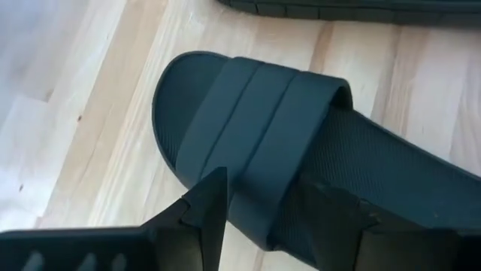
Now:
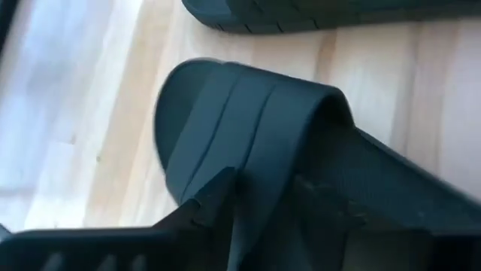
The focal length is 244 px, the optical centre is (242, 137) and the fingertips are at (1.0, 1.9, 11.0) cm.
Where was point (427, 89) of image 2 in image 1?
[401, 81]
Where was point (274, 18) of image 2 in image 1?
[285, 1]
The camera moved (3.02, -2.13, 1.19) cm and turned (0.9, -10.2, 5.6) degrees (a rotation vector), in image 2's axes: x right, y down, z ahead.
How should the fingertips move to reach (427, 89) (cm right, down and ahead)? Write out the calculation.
In image 1: (401, 81)
Lens distortion: small
Without the rotation = (401, 81) rotated by (-0.9, 10.2, -5.6) degrees = (463, 57)
Shift in x = 463 − 427 = 36 px
Pixels from centre = 463 − 242 = 221 px
Depth = (focal length × move right − pixels from centre × move ahead) / shift = (244 × 3.02 − 221 × 1.19) / 36 = (736.88 − 262.99) / 36 = 473.89 / 36 = 13.2 cm
Right of the camera = (x − centre x) × depth / focal length = (427 − 242) × 13.2 / 244 = 10.0 cm
Down from the camera = (y − centre y) × depth / focal length = (89 − 137) × 13.2 / 244 = -2.6 cm
Offset = (right, down, depth) − fingertips = (10.0, -2.6, 13.2) − (1.0, 1.9, 11.0) = (9.0, -4.5, 2.2) cm
Between the fingers? no
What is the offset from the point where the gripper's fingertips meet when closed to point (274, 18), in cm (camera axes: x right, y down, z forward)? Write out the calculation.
In image 1: (285, 1)
Lens distortion: small
Without the rotation = (285, 1) rotated by (-0.9, 10.2, -5.6) degrees = (317, -6)
Shift in x = 317 − 274 = 43 px
Pixels from centre = 317 − 242 = 75 px
Depth = (focal length × move right − pixels from centre × move ahead) / shift = (244 × 3.02 − 75 × 1.19) / 43 = (736.88 − 89.25) / 43 = 647.63 / 43 = 15.1 cm
Right of the camera = (x − centre x) × depth / focal length = (274 − 242) × 15.1 / 244 = 2.0 cm
Down from the camera = (y − centre y) × depth / focal length = (18 − 137) × 15.1 / 244 = -7.4 cm
Offset = (right, down, depth) − fingertips = (2.0, -7.4, 15.1) − (1.0, 1.9, 11.0) = (1.0, -9.3, 4.1) cm
Between the fingers? no
